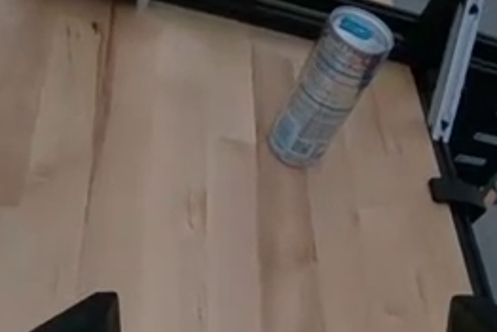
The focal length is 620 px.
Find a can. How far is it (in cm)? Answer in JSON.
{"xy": [349, 52], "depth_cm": 45.0}
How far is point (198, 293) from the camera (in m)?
0.444
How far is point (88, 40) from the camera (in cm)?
54.8
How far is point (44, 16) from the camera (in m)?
0.547
